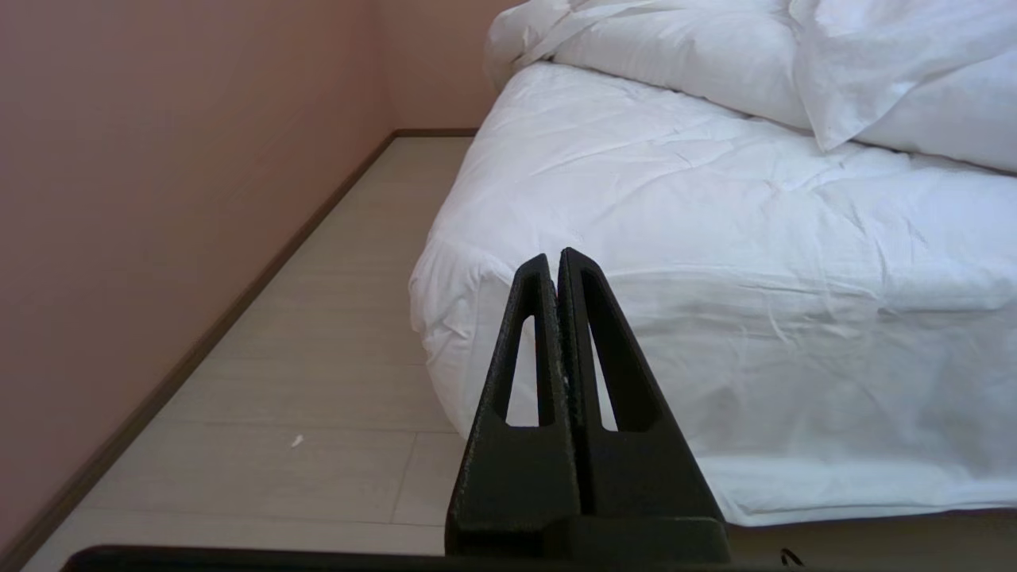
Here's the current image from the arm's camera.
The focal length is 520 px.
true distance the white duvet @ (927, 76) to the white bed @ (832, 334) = 13.1 inches
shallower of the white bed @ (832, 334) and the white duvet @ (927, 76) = the white bed
